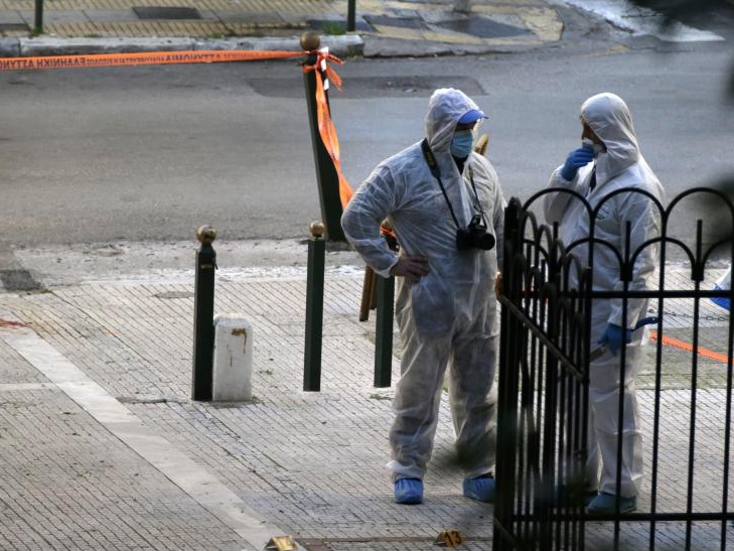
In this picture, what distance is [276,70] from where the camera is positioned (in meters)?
34.9

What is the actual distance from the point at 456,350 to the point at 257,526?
1.52m

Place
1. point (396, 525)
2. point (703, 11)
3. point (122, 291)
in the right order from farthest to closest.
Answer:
point (122, 291) > point (396, 525) > point (703, 11)

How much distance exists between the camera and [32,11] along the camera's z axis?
37456mm

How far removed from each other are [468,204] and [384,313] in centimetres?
296

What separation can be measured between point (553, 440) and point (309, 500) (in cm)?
605

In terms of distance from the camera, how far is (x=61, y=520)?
1331 centimetres

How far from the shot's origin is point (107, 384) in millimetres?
17422

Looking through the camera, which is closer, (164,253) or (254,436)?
(254,436)

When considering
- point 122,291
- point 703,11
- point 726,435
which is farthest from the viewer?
point 122,291

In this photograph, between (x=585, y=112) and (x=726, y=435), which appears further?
(x=585, y=112)

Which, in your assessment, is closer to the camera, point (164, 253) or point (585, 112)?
point (585, 112)

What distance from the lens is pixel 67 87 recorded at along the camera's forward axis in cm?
3267

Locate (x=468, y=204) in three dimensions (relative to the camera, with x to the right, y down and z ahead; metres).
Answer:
(0.44, -0.30, 14.39)

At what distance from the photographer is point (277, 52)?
34.2 meters

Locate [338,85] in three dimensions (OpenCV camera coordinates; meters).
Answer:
(-0.19, -1.26, 22.07)

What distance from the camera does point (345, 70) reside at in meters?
35.1

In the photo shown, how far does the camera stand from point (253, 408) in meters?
16.9

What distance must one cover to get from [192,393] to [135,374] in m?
0.80

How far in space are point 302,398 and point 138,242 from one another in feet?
21.5

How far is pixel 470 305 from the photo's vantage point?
14255mm

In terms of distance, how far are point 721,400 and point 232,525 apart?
480cm

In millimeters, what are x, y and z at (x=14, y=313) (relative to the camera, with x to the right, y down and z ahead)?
(-2116, 230, 20005)
